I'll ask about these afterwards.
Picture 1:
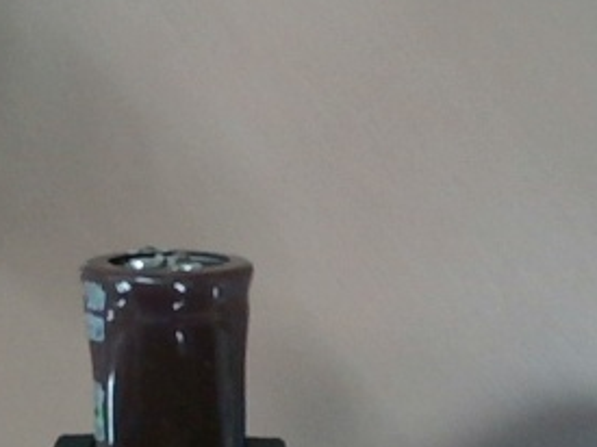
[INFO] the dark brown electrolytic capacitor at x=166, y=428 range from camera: 0.135 m
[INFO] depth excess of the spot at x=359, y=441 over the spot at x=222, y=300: 0.111 m
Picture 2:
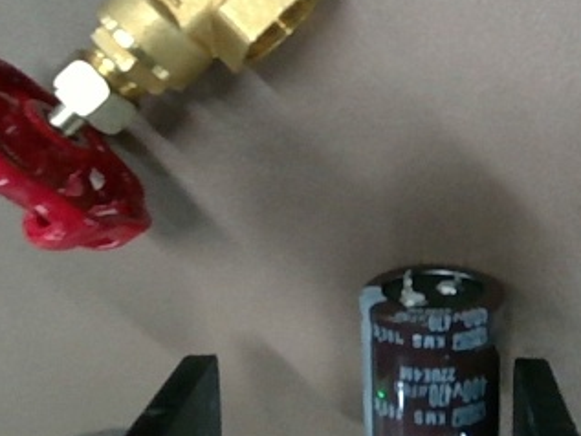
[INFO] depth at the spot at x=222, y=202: 0.172 m
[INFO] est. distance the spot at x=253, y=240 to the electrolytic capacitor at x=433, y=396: 0.057 m
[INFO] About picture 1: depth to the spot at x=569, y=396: 0.247 m
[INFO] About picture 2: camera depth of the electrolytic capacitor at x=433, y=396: 0.140 m
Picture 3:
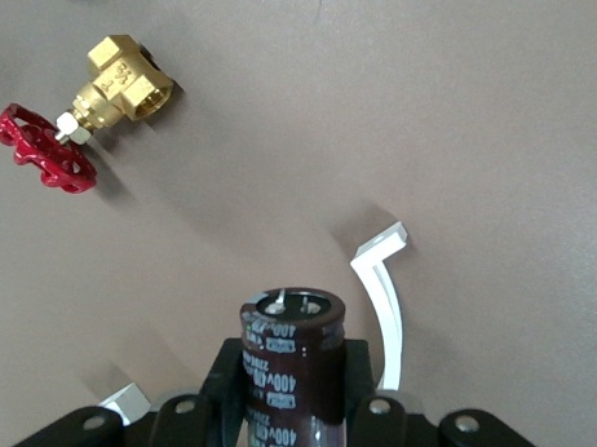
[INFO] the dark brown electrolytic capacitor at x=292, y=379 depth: 0.134 m
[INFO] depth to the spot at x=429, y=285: 0.245 m
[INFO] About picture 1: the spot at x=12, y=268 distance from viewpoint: 0.245 m
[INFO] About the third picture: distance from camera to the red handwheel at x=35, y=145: 0.227 m
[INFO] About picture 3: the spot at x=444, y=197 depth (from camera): 0.235 m
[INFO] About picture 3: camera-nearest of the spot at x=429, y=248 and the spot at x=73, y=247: the spot at x=429, y=248
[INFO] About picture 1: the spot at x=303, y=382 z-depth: 0.248 m
